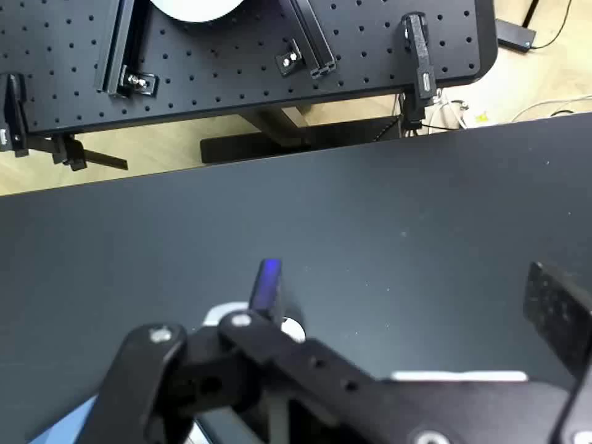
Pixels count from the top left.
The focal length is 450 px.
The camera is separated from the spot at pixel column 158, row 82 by 0.61 m.
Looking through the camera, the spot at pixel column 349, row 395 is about 0.08 m away.
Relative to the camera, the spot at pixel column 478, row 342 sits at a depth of 0.56 m.
